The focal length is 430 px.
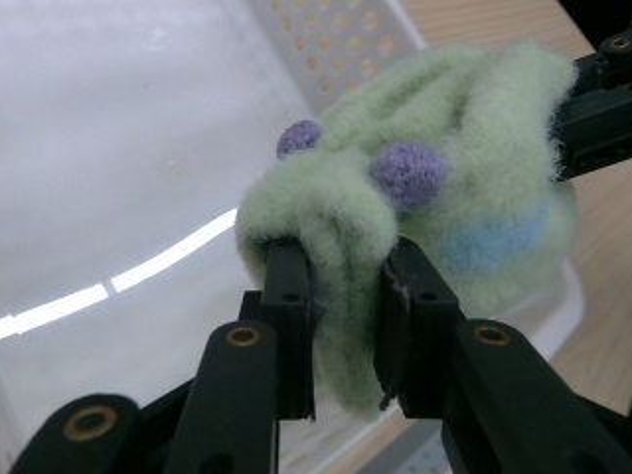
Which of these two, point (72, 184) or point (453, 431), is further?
point (72, 184)

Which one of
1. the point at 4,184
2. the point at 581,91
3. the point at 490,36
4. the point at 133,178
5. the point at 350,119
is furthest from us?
the point at 490,36

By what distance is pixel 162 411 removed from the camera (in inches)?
2.55

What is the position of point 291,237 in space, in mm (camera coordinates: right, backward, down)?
(-6, -95, 0)

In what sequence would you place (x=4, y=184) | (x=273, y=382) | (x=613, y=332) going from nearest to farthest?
(x=273, y=382)
(x=4, y=184)
(x=613, y=332)

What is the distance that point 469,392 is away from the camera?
0.202 feet

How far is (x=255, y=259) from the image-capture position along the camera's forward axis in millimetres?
98

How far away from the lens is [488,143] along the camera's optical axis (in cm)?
11.6

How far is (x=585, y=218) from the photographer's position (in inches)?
13.90

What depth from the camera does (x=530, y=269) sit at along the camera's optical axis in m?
0.114

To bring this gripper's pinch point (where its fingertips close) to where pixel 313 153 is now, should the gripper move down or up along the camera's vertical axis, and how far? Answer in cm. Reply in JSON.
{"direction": "up", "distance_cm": 2.7}

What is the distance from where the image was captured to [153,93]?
221 mm

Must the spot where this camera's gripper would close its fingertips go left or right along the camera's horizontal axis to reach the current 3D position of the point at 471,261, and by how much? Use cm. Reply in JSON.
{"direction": "right", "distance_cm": 3.0}

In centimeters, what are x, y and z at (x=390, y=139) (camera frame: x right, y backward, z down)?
(1.7, -9.8, -2.2)

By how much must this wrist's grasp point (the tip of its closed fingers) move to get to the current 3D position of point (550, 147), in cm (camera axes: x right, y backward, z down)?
(6.0, -1.0, -3.3)

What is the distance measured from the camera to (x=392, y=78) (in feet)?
0.372

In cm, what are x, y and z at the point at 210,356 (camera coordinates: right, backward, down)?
(-1.6, -6.3, 1.8)

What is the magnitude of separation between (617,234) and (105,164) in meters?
0.392

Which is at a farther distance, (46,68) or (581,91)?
(46,68)

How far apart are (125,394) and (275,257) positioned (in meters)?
0.118

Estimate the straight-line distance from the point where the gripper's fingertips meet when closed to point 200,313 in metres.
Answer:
0.102

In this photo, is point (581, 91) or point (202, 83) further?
point (202, 83)

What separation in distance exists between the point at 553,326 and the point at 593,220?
0.795 ft

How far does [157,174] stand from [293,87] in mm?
106

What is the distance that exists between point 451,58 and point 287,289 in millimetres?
81

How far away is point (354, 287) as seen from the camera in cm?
9.2

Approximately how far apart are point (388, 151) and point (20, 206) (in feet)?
0.528
